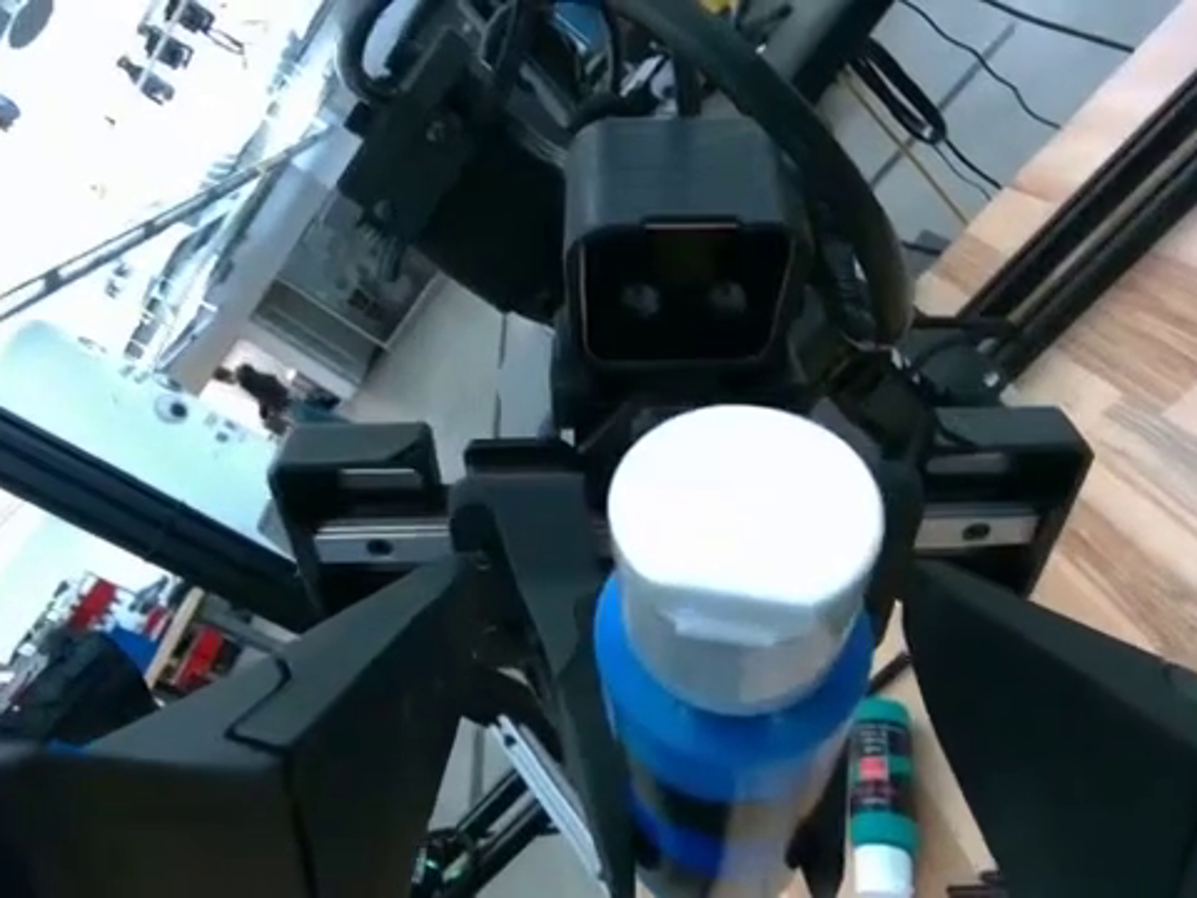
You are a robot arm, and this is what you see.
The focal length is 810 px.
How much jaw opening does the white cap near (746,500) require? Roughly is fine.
~2 centimetres
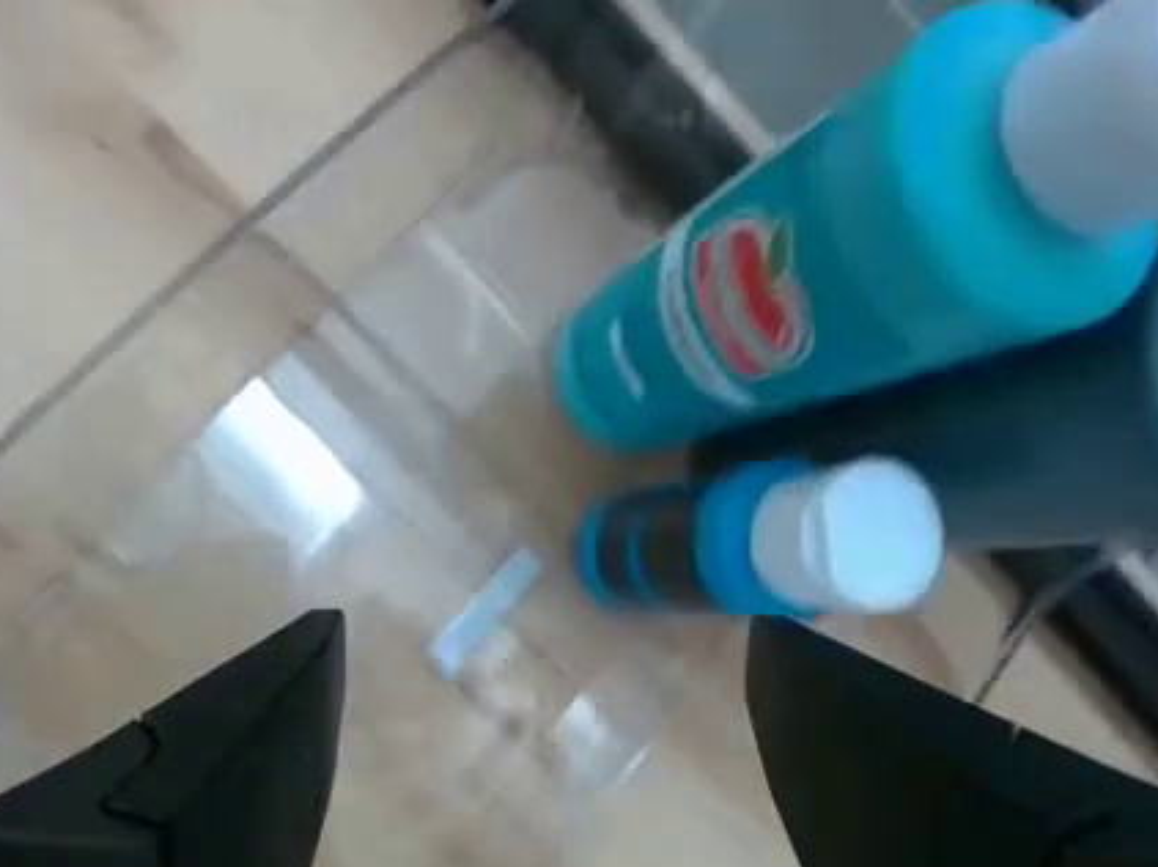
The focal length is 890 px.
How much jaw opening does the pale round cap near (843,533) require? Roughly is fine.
~3 centimetres
